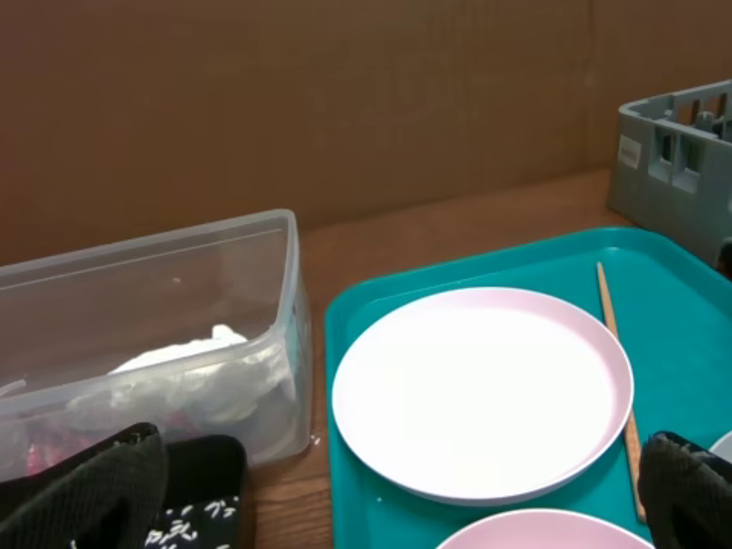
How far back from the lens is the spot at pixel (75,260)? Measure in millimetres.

415

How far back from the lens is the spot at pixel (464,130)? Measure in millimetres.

575

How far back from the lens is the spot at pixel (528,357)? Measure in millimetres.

335

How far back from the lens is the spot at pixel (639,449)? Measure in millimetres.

260

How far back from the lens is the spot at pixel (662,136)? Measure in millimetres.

422

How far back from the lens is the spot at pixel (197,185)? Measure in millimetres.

599

